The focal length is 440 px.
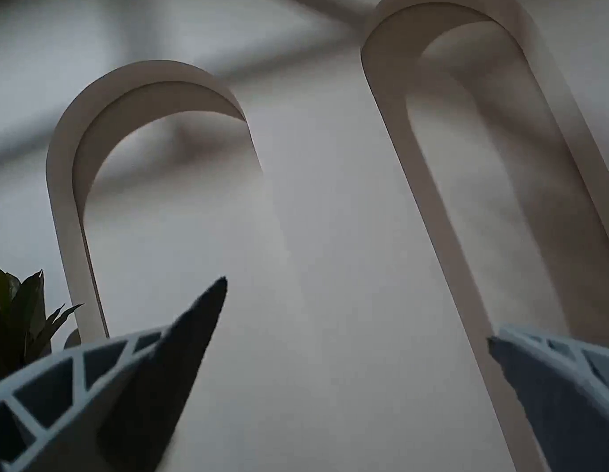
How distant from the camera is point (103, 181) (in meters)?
1.821

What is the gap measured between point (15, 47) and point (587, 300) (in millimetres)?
2645

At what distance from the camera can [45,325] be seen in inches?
55.91

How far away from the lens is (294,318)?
169.5cm

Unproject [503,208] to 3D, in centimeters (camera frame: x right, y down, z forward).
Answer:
(82.2, -10.9, 170.8)

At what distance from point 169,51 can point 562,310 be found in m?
1.901

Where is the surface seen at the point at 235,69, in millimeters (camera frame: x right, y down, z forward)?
(-279, -644, 1656)

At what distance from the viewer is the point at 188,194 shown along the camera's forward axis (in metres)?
1.789

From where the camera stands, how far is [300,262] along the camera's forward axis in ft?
5.059

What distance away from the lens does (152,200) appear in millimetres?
1796

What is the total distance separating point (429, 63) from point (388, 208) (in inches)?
30.09

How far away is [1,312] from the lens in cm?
131.9

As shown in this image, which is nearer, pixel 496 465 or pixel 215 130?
pixel 496 465

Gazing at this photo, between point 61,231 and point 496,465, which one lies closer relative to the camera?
point 496,465

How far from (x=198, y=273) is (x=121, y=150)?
0.626m

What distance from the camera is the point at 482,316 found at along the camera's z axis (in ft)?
5.424

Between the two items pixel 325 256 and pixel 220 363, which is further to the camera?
pixel 220 363

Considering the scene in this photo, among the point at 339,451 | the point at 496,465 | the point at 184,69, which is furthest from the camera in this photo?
the point at 184,69

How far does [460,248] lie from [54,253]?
5.083 ft

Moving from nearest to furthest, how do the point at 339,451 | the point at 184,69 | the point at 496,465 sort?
the point at 496,465, the point at 339,451, the point at 184,69

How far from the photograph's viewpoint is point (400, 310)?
149.7 centimetres

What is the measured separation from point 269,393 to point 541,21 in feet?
6.203

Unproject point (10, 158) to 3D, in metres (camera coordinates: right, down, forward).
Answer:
(-1.164, -0.292, 1.654)
